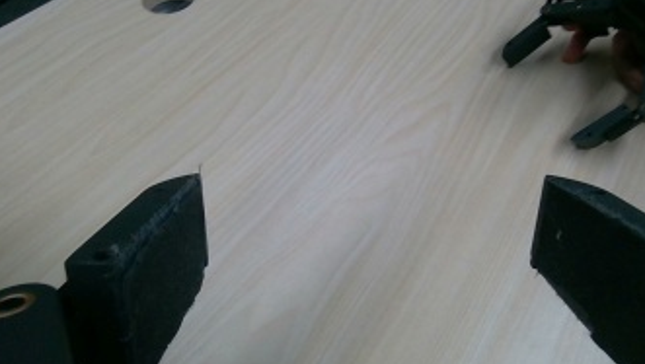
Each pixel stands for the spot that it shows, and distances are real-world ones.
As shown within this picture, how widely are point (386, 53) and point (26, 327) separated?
1.136ft

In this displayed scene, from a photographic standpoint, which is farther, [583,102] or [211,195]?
[583,102]

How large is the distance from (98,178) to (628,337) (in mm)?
303

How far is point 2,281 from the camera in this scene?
254 mm

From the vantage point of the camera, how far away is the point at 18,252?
10.37 inches

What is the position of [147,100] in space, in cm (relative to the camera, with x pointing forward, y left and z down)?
(33.1, 13.7, -6.4)

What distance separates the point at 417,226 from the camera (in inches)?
10.79

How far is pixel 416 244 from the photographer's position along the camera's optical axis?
268mm

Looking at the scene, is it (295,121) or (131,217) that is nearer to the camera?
(131,217)

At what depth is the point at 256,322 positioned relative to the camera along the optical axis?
24.2 centimetres

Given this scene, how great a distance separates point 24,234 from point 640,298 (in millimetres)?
313

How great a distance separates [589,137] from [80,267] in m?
0.317

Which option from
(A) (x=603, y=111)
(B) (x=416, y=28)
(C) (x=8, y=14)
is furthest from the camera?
(C) (x=8, y=14)

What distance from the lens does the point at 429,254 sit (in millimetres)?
264

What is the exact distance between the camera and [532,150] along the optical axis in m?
0.308

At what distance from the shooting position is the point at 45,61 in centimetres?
35.3

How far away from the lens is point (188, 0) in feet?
1.381

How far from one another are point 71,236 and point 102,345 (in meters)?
0.237

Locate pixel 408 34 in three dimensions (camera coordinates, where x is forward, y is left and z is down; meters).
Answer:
(0.379, -0.078, -0.135)

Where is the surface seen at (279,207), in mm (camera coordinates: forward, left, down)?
(282, 28, 17)

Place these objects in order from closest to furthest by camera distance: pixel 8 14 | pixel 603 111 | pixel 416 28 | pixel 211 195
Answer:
pixel 211 195 < pixel 603 111 < pixel 416 28 < pixel 8 14

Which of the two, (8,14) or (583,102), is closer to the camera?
(583,102)

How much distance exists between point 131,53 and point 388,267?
278 millimetres
